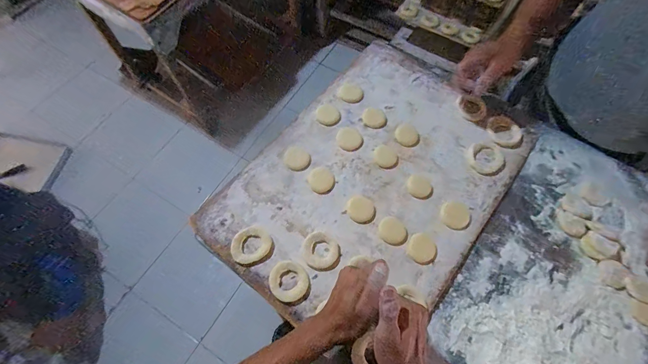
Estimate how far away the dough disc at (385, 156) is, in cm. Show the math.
Opposite edges: (373, 157), (398, 157)
Actual span: about 4.9 cm
Apparent span = 398 - 373 = 25 px
Focal length: about 300 px
Distance = focal length * actual span / apparent span = 300 * 4.9 / 25 = 58.8 cm
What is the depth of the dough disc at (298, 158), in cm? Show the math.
Opposite edges: (282, 158), (311, 158)
Actual span: about 5.5 cm
Apparent span = 311 - 282 = 29 px
Distance = focal length * actual span / apparent span = 300 * 5.5 / 29 = 56.9 cm
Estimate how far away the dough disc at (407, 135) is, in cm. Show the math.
Opposite edges: (394, 135), (419, 135)
Actual span: about 5.2 cm
Apparent span = 419 - 394 = 25 px
Distance = focal length * actual span / apparent span = 300 * 5.2 / 25 = 62.4 cm
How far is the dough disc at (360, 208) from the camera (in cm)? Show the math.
Opposite edges: (345, 209), (375, 209)
Actual span: about 5.4 cm
Apparent span = 375 - 345 = 30 px
Distance = focal length * actual span / apparent span = 300 * 5.4 / 30 = 54.0 cm
